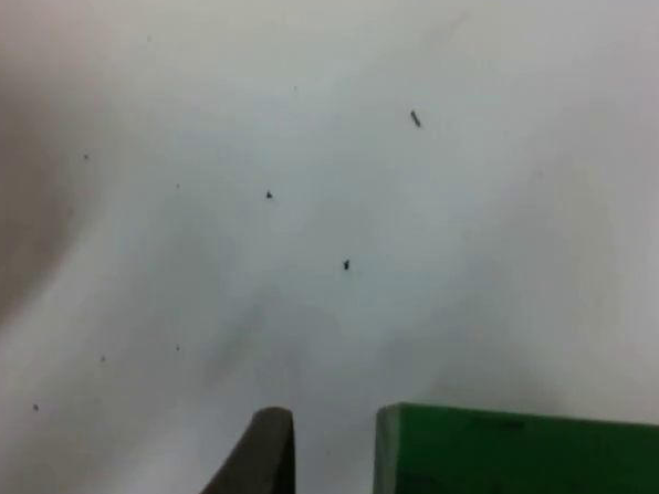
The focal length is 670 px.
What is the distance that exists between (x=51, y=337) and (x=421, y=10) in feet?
0.435

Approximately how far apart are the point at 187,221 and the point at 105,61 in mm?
51

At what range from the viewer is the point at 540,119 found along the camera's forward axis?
0.608ft

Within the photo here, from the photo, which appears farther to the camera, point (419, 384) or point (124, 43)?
point (124, 43)

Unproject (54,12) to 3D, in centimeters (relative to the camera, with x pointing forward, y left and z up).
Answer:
(19.0, 7.6, 6.5)

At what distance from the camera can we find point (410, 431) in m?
0.114

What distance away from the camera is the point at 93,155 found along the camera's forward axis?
180 millimetres

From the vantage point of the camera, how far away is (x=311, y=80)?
18.7cm

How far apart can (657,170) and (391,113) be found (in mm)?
72

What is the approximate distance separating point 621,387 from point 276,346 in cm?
8.6

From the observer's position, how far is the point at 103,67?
0.612 ft

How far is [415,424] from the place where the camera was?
114 mm

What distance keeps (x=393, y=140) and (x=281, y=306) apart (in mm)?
54

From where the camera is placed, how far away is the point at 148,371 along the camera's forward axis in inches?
6.56

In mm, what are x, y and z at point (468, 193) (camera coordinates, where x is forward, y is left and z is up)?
(180, -37, 14)

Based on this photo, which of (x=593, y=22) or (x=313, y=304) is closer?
(x=313, y=304)

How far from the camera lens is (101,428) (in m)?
0.163

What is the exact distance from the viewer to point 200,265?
0.174 metres

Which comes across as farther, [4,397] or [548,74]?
[548,74]

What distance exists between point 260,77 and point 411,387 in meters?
0.093

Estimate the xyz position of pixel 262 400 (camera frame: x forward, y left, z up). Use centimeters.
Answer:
(16.5, 1.7, -3.8)
